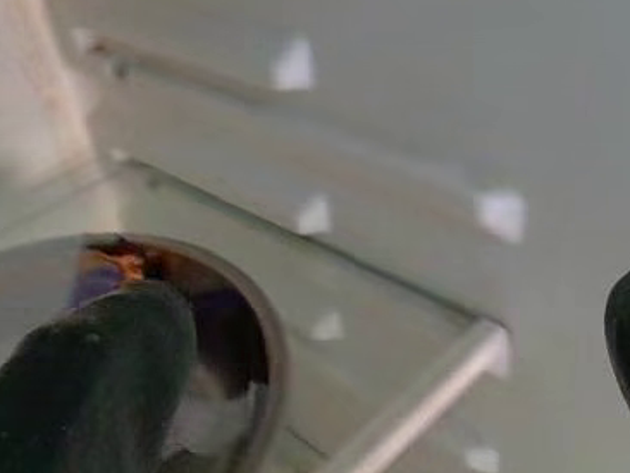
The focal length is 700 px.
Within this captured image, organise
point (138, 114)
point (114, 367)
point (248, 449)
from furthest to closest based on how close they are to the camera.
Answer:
point (138, 114)
point (248, 449)
point (114, 367)

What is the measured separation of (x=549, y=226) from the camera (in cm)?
21.4

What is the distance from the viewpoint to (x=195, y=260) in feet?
0.795

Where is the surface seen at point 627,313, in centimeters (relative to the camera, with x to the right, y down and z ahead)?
(4.2, 1.0, 9.1)

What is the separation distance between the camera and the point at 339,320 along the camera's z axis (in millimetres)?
310

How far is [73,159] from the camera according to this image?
15.46 inches

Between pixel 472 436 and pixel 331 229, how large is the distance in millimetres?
110

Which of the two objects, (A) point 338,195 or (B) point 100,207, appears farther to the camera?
(B) point 100,207

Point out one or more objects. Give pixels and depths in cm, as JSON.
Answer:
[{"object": "round dish", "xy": [255, 367], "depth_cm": 20.4}]

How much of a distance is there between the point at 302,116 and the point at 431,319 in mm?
90

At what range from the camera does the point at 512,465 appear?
290 mm

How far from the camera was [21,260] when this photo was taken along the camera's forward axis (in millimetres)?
246

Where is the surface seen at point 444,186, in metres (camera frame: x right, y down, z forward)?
(0.044, -0.017, 0.234)

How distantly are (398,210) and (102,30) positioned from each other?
0.550 ft

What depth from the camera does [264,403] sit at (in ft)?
0.637

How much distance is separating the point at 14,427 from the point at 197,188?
0.281 metres

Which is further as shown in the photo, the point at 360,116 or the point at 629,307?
the point at 360,116

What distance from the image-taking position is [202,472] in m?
0.179
